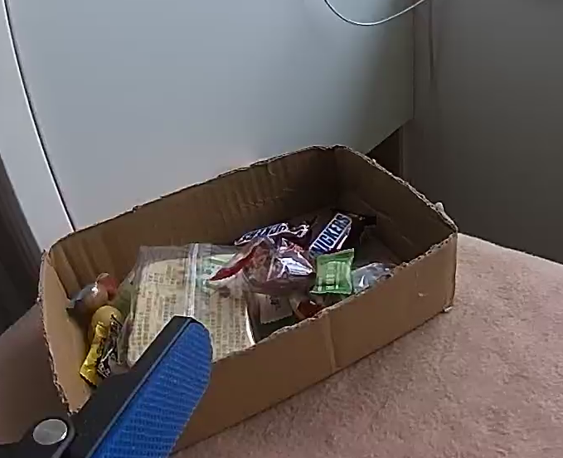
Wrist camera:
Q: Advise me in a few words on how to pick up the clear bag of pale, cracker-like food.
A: Grip the bag's edge gently to avoid crushing it.
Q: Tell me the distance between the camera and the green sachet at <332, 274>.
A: Roughly 13 in.
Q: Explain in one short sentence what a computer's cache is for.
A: A cache keeps frequently used data close at hand so it can be accessed faster.
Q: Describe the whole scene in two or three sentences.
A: An open cardboard box of wrapped snacks and sweets sits on a pinkish, fabric-like surface. Behind it are a plain pale panel and a grey wall, with a thin pale cable at the top. A blue and black gripper finger reaches in from the lower left.
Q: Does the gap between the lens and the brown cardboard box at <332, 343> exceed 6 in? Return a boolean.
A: True
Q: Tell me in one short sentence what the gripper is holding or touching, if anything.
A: The gripper doesn't appear to be holding anything.
